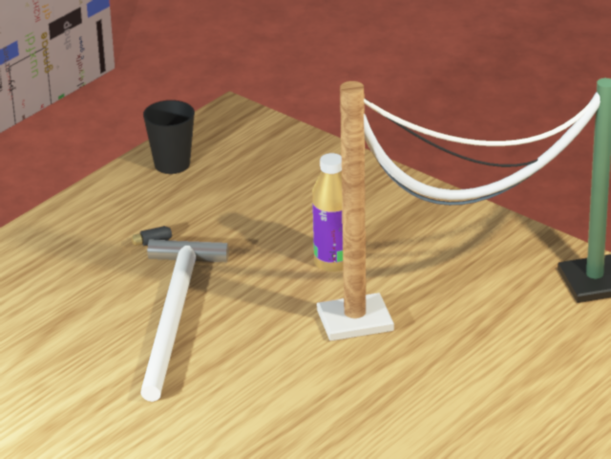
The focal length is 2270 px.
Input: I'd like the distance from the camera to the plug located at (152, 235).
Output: around 3.18 m
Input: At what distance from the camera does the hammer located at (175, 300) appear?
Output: around 3.04 m
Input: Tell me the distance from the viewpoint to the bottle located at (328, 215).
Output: around 3.08 m
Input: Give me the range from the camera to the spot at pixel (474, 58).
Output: around 5.02 m
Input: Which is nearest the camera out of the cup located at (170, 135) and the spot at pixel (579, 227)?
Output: the cup located at (170, 135)
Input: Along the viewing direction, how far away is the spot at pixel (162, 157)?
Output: around 3.33 m
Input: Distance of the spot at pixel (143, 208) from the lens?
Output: around 3.27 m
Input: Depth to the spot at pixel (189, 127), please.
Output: around 3.31 m
